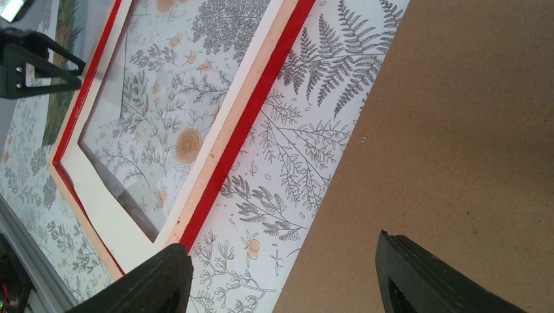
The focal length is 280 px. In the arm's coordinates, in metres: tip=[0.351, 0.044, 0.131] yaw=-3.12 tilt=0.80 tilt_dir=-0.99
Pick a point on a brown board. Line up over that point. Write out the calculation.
Brown board: at (443, 180)
Spot straight below the gripper: (368, 238)
Gap right in the picture ≈ 0.050 m
Gap up in the picture ≈ 0.036 m
Picture right, in the arm's axes = (cos(yaw), sin(yaw)) = (cos(-3.12), sin(-3.12)) = (-1.000, -0.022)
Picture up, in the arm's axes = (-sin(yaw), cos(yaw)) = (0.022, -1.000)
Move = gap right · picture right + gap up · picture up = 0.050 · (-1.000, -0.022) + 0.036 · (0.022, -1.000) = (-0.049, -0.037) m
Target = tip + move = (0.351, 0.044) + (-0.049, -0.037) = (0.302, 0.007) m
Length of the move = √((-0.049)² + (-0.037)²) = 0.061 m
Lined up to begin with (within 0.02 m)? 0.061 ≥ 0.02, so no
